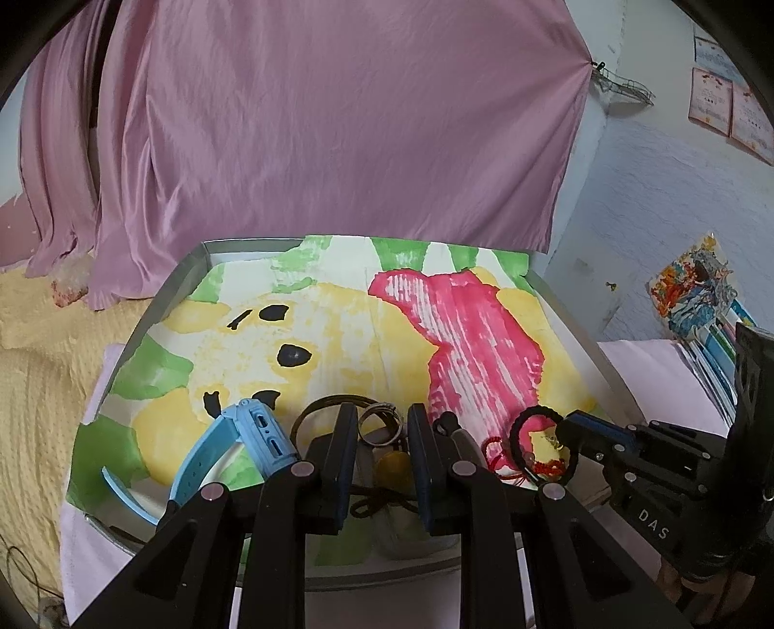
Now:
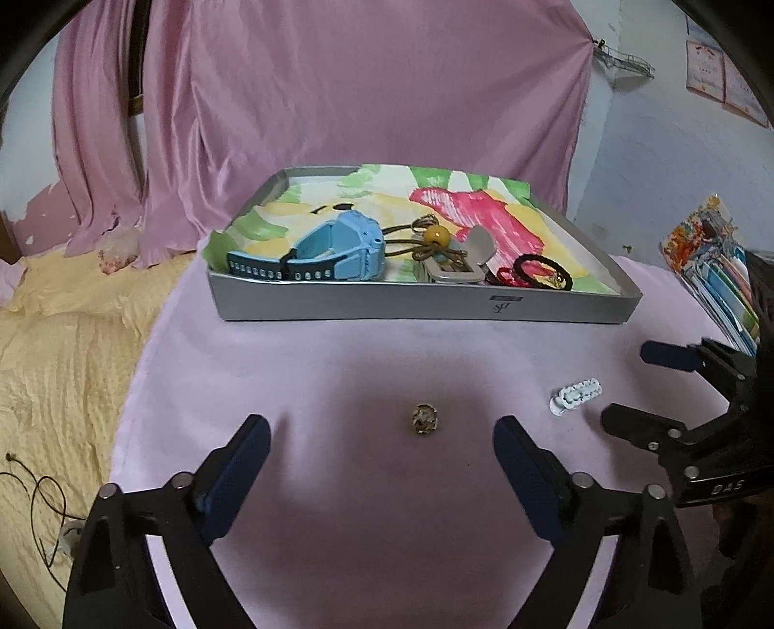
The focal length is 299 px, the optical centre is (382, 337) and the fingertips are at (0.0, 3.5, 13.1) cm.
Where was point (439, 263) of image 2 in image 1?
[393, 523]
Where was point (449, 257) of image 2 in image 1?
[410, 507]
